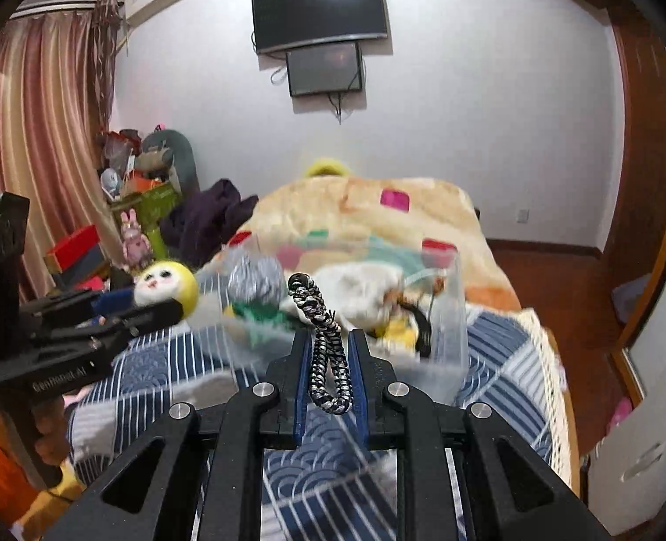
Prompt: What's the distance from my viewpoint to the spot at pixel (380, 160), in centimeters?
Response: Approximately 145.0 cm.

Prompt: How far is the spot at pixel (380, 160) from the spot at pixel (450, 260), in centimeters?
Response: They're about 133.6 cm apart.

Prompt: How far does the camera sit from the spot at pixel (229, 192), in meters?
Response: I'd say 0.895 m.

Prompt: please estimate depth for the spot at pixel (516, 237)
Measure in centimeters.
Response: Its depth is about 152.6 cm.

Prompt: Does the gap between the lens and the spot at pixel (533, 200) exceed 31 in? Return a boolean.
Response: True

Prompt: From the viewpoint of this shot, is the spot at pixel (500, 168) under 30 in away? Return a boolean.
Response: False

